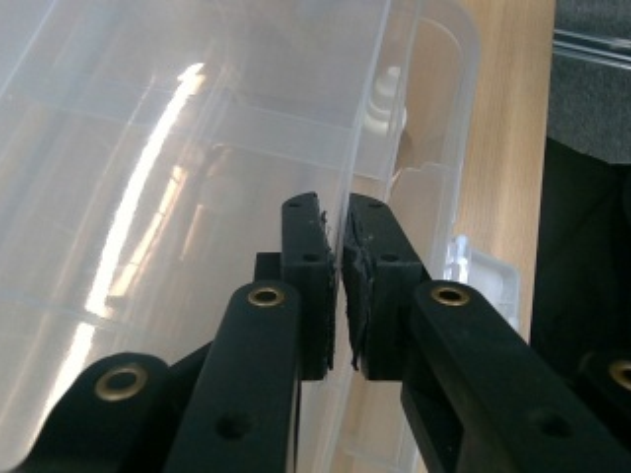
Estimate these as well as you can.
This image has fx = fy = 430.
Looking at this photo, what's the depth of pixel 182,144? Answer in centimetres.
21.0
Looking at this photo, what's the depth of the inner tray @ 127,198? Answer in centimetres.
20.3
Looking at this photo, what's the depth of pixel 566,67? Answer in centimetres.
111.7
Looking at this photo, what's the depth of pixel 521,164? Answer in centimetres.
30.7
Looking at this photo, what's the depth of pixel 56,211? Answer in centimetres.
19.5
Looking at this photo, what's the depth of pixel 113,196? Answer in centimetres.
20.2
